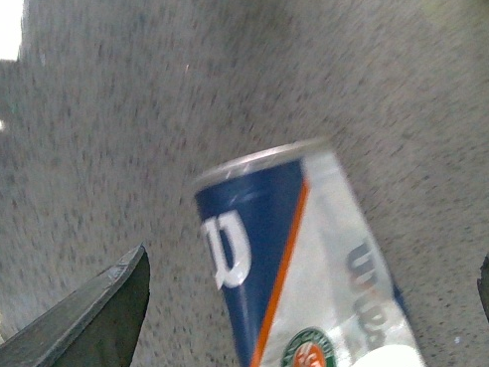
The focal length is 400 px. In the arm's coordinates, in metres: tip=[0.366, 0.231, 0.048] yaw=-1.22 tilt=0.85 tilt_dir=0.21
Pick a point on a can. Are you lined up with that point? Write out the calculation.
Can: at (323, 335)
Where the gripper would land if it went straight down: (266, 274)
Error right in the image ≈ 0.025 m
Error up in the image ≈ -0.025 m
Image right, in the arm's axes = (cos(yaw), sin(yaw)) = (cos(-1.22), sin(-1.22)) = (0.344, -0.939)
Image up, in the arm's axes = (-sin(yaw), cos(yaw)) = (0.939, 0.344)
Move = error right × image right + error up × image up = 0.025 × (0.344, -0.939) + (-0.025) × (0.939, 0.344) = (-0.015, -0.032) m
New position = tip + move = (0.366, 0.231) + (-0.015, -0.032) = (0.351, 0.199) m
Length of the move = √((-0.015)² + (-0.032)²) = 0.035 m
Lined up (within 0.02 m)? 0.035 ≥ 0.02, so no
